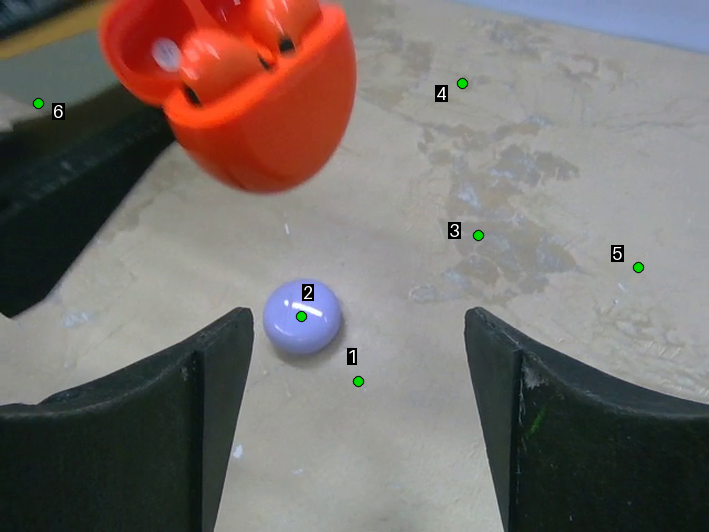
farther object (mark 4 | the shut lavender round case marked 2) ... Mark 4.
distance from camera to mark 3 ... 31.2 cm.
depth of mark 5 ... 29.0 cm.
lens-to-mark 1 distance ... 26.7 cm.
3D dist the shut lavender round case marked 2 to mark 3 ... 13.8 cm.
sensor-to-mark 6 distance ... 33.0 cm.
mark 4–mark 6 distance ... 34.8 cm.
